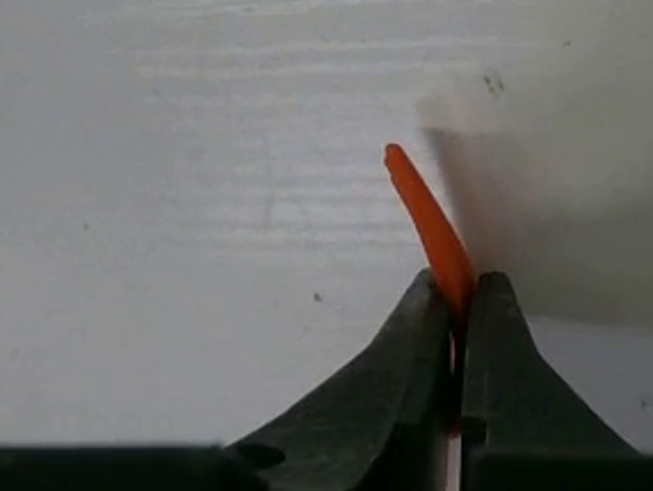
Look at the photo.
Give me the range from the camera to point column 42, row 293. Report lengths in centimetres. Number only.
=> 18.3
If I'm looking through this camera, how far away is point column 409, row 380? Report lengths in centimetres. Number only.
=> 9.7
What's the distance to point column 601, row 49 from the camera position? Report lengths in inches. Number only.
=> 4.9
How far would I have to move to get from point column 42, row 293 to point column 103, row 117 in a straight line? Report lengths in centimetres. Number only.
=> 4.1
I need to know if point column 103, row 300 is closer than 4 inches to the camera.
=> no
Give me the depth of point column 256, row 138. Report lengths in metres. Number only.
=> 0.151
